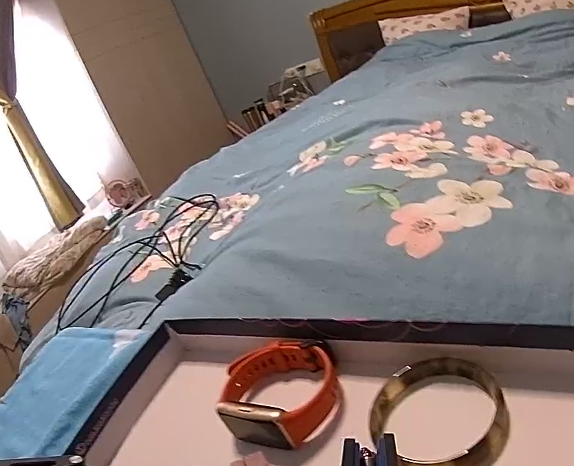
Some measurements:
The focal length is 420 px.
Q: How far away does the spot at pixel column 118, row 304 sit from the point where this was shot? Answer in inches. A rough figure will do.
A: 30 inches
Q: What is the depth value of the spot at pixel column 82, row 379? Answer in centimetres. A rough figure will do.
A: 35 centimetres
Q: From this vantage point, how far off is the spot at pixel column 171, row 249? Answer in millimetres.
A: 867 millimetres
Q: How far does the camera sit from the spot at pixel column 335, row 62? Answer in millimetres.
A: 2230 millimetres
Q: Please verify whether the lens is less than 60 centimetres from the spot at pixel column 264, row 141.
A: no
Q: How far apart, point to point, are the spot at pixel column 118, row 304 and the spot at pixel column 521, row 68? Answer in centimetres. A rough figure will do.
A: 127 centimetres
